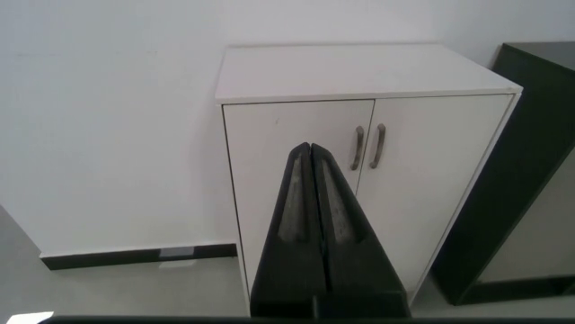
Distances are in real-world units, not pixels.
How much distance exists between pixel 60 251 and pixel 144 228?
317 millimetres

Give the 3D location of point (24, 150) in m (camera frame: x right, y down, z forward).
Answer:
(-0.696, -0.040, 0.762)

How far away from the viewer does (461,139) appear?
57.2 centimetres

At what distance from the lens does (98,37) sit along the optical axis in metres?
0.627

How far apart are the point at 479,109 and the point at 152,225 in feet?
3.212

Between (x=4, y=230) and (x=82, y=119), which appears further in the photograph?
(x=4, y=230)

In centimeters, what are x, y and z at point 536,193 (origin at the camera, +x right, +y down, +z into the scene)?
(56.8, 6.4, 65.8)

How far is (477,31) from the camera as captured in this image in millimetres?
716

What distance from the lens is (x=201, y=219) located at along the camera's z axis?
995mm

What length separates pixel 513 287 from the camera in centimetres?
94.4

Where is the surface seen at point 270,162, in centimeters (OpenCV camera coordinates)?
(-3.2, -0.6, 55.7)

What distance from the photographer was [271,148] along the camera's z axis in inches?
21.14

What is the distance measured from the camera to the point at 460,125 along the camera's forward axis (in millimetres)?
550

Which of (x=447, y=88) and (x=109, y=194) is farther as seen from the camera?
(x=109, y=194)

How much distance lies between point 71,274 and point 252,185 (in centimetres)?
90.2

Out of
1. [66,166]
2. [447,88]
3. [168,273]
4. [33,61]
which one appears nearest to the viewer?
[447,88]

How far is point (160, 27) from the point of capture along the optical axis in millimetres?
631

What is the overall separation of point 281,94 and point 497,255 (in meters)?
0.766

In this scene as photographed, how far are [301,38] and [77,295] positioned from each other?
1.086m

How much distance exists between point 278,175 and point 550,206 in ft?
2.164

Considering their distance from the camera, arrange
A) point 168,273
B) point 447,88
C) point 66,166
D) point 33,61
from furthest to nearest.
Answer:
point 168,273 > point 66,166 > point 33,61 > point 447,88

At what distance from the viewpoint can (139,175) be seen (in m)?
0.856

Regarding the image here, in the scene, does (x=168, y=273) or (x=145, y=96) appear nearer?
(x=145, y=96)
